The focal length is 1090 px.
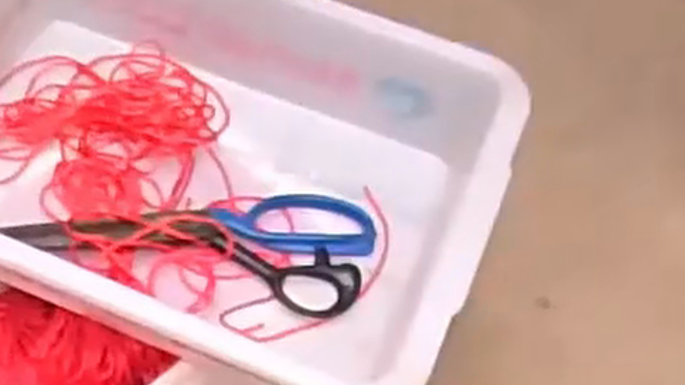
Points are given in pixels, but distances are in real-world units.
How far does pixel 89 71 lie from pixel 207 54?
9.4 cm

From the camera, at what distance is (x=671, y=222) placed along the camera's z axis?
1059mm

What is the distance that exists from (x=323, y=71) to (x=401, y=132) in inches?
2.98

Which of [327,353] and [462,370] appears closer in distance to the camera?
[327,353]

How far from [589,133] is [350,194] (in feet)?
1.263

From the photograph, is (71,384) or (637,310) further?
(637,310)

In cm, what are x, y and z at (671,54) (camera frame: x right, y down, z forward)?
(33.2, -13.9, 117.8)

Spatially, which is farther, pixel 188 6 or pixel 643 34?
pixel 643 34

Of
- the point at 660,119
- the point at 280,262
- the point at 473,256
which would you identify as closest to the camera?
the point at 473,256

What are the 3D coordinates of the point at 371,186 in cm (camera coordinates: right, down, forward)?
(2.1, -0.4, 82.1)

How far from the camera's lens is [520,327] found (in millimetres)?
964

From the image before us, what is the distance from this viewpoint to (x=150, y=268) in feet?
2.451

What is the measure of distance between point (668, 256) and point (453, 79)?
0.333 metres

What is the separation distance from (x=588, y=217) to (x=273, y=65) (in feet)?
1.185

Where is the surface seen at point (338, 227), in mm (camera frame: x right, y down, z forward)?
(-3, 25, 792)

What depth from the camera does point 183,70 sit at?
865mm

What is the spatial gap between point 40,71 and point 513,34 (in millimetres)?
529

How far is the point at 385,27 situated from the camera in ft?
2.711

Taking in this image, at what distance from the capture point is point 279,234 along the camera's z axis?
0.777 metres

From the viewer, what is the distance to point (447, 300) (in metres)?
0.672

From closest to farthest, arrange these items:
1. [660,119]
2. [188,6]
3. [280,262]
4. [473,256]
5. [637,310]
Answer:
[473,256], [280,262], [188,6], [637,310], [660,119]

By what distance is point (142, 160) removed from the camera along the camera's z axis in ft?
2.626

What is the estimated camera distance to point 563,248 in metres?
1.027
